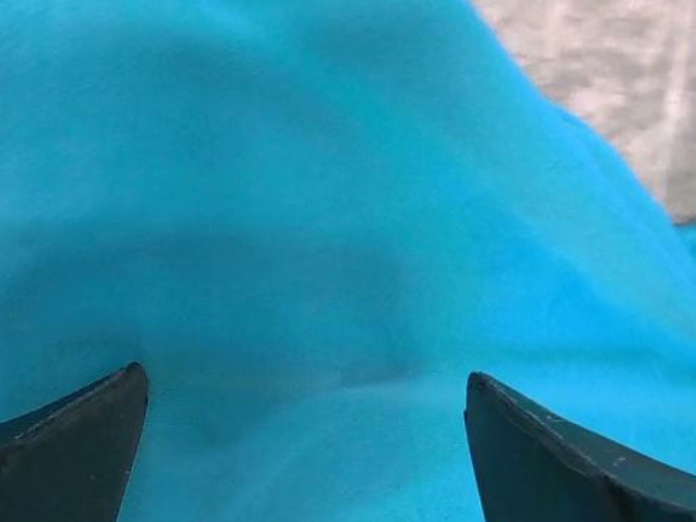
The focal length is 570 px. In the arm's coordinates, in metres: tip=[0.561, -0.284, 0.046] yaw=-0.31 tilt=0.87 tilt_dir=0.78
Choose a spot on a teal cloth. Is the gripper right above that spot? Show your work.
Teal cloth: pixel (279, 186)
Spot straight below the gripper: (272, 366)
Gap right in the picture ≈ 0.001 m
Gap up in the picture ≈ 0.052 m
Picture right, in the arm's axes = (cos(yaw), sin(yaw)) = (cos(-0.31), sin(-0.31)) = (0.952, -0.305)
Picture up, in the arm's axes = (-sin(yaw), cos(yaw)) = (0.305, 0.952)
Move = gap right * picture right + gap up * picture up = 0.001 * (0.952, -0.305) + 0.052 * (0.305, 0.952) = (0.017, 0.049) m
Goal = tip + move = (0.561, -0.284) + (0.017, 0.049) = (0.578, -0.235) m
Length of the move = sqrt(0.017^2 + 0.049^2) = 0.052 m
Lined up (within 0.02 m)? 0.052 >= 0.02, so no
